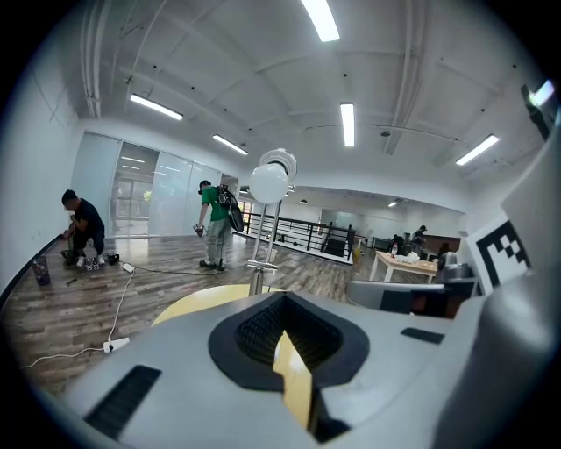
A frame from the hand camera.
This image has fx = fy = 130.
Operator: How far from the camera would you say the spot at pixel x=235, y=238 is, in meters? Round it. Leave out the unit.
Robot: 4.57
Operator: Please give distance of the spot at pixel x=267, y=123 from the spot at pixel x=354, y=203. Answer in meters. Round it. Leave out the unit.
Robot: 4.77
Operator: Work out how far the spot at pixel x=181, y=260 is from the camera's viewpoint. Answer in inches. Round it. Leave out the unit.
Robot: 82
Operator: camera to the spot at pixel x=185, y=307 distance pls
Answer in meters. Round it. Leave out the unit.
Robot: 0.37
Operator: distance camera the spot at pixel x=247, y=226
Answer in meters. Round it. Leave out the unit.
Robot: 5.47
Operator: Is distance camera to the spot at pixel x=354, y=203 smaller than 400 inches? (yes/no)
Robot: Yes
